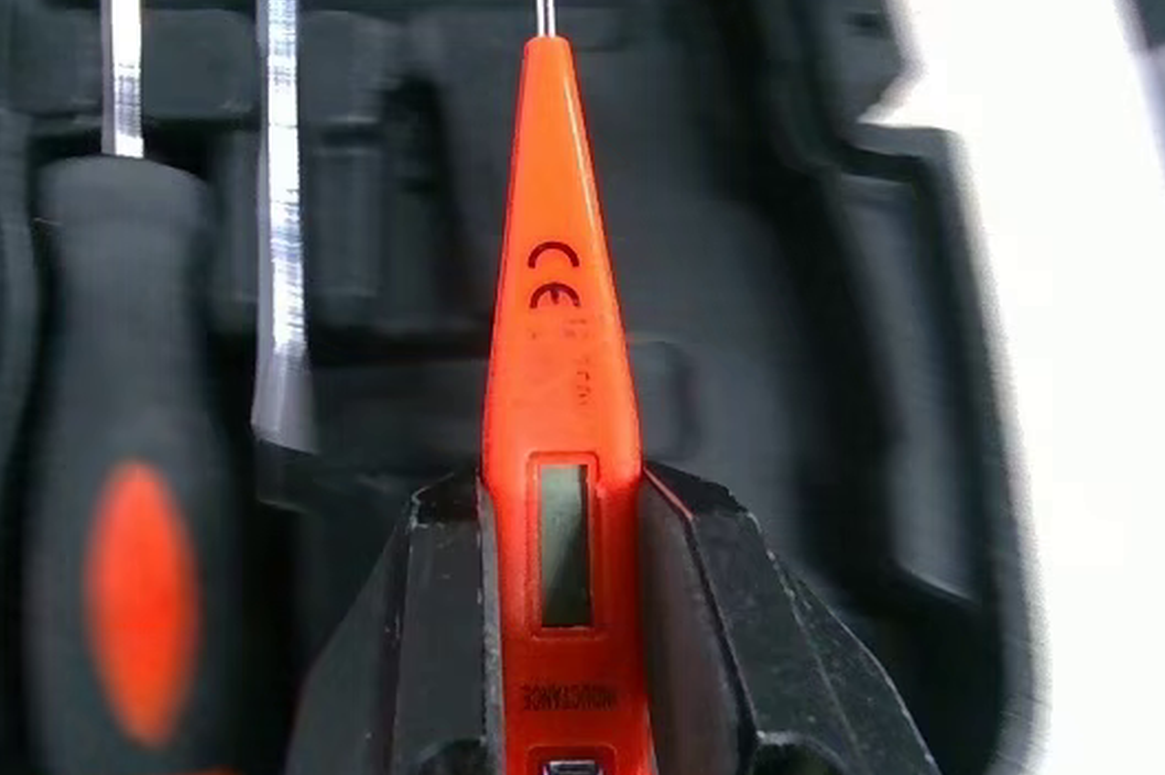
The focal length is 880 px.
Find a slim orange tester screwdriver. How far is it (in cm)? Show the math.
Location: (556, 384)
Endpoints: (488, 494), (638, 488)
Apparent size = sqrt((638 - 488)^2 + (494 - 488)^2) = 150 px
Actual size: about 1.5 cm
Depth = focal length * actual size / apparent size = 880 * 1.5 / 150 = 8.8 cm
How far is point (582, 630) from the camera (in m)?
0.09
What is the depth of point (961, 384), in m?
0.12
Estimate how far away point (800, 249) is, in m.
0.14
